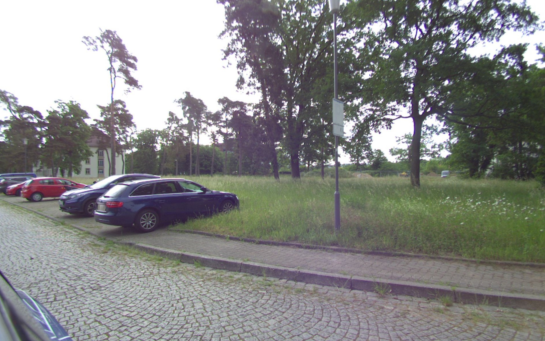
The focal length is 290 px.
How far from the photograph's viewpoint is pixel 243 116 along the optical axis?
69.4 metres

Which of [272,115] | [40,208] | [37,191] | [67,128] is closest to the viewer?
[40,208]

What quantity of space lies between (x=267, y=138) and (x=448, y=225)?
24193 millimetres

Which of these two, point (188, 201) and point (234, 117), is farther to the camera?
point (234, 117)

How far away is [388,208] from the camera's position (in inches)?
270

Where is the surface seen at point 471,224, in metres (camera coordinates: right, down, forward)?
(3.84, 1.01, 5.57)

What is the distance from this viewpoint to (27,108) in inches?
2042

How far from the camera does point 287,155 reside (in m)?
32.8

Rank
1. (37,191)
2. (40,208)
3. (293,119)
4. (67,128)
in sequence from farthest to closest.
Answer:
1. (67,128)
2. (293,119)
3. (37,191)
4. (40,208)

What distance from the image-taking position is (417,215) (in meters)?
6.32

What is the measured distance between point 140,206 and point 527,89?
1966 cm

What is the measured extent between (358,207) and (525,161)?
123ft

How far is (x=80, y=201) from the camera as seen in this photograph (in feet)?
34.8

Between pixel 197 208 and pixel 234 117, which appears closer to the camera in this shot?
pixel 197 208

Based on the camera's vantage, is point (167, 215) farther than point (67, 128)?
No

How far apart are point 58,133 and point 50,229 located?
55.5 metres

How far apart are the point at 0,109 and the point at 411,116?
75.9 meters

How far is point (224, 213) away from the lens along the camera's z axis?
9.13m

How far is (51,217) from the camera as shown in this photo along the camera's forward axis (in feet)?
36.9

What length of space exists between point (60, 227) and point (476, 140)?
150 ft

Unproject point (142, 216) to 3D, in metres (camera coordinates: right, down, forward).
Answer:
(-3.52, 1.21, 7.69)

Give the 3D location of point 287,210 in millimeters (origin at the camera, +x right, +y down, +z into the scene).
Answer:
(395, 1039, 7726)

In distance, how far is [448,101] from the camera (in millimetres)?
22785
